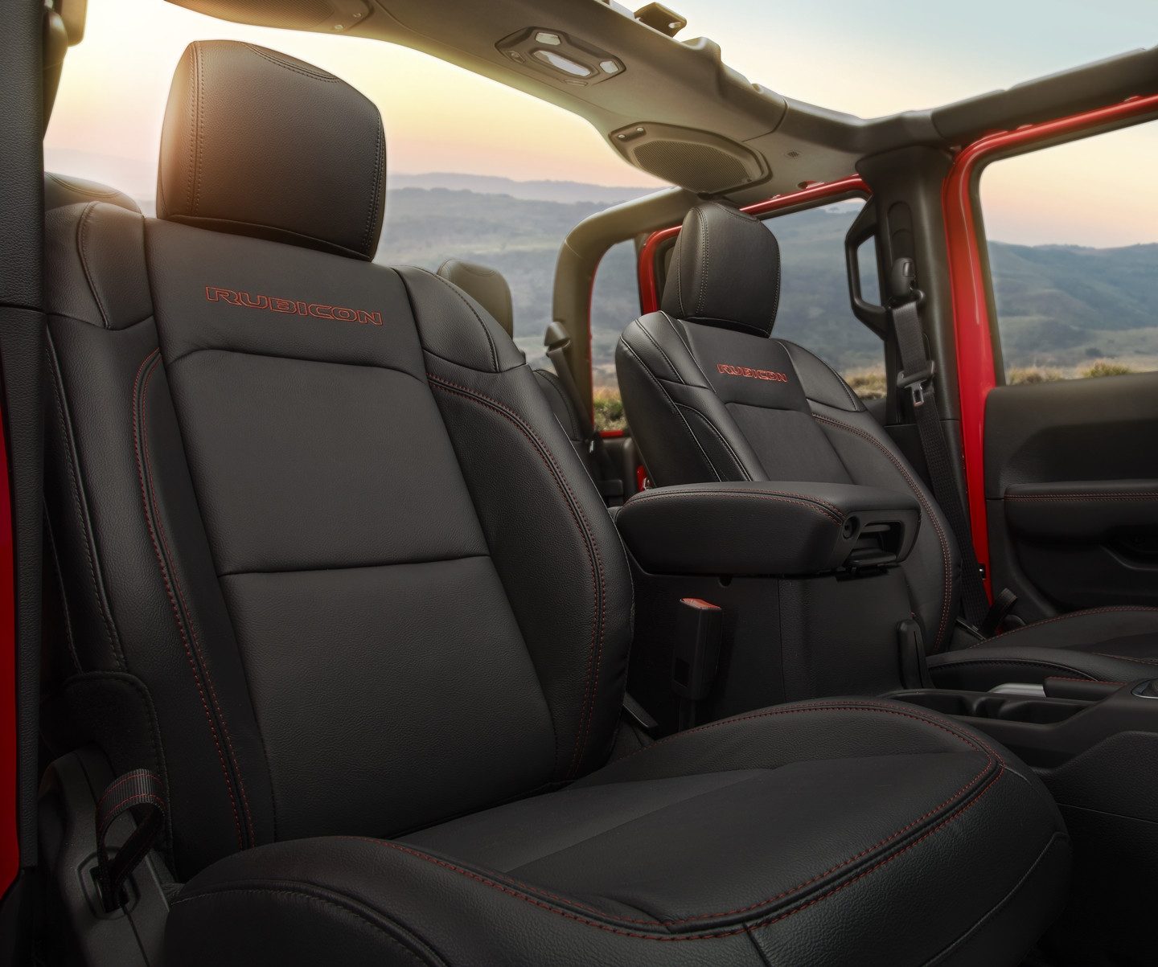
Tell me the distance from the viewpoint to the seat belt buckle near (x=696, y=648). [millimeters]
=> Maybe 1239 mm.
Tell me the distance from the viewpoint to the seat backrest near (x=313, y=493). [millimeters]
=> Maybe 1055 mm.
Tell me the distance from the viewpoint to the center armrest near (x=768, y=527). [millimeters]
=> Maybe 1209 mm.
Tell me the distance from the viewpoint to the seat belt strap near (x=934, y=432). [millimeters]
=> Maybe 2077 mm.
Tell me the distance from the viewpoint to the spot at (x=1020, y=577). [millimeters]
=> Maybe 1980 mm.
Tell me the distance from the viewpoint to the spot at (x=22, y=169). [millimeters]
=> Maybe 841 mm.
